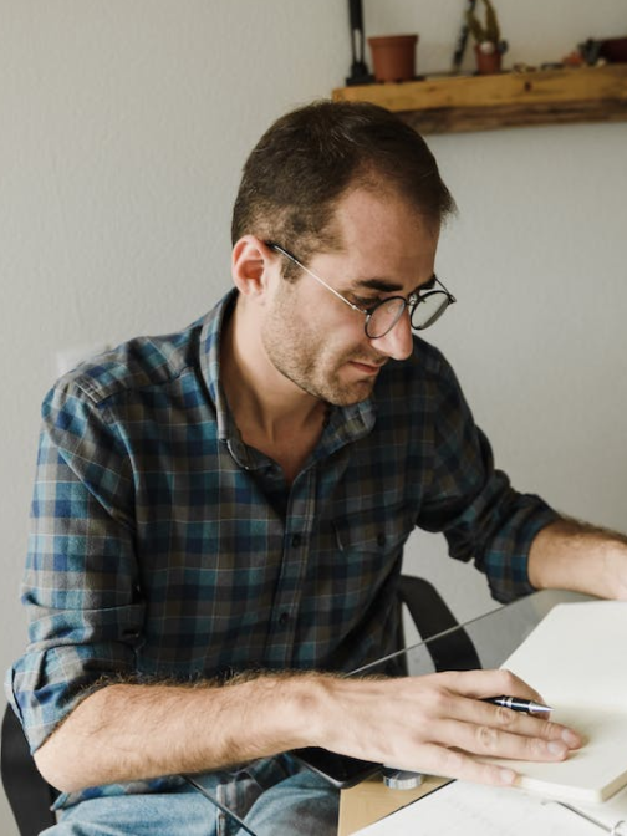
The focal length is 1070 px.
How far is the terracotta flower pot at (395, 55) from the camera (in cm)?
195.0
